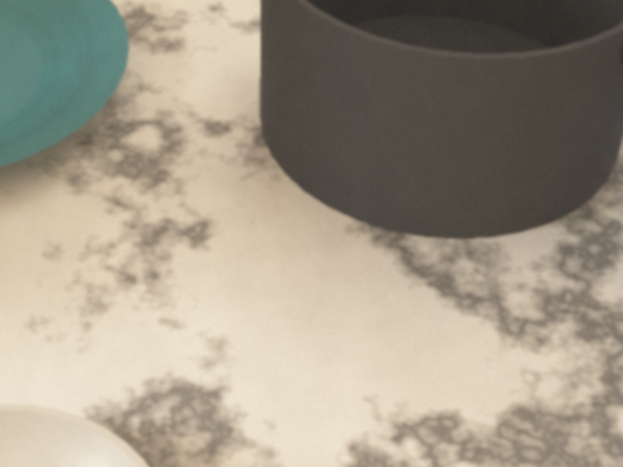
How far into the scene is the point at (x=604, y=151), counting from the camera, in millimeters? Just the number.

651

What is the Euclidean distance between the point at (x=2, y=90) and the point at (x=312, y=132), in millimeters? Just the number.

160

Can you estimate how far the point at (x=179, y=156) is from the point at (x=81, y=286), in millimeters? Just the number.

93

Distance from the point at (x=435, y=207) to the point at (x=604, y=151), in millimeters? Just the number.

78

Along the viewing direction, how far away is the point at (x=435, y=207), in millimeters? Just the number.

632

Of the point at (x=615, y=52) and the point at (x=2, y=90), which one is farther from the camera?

point at (x=2, y=90)

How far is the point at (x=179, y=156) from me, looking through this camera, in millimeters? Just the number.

676

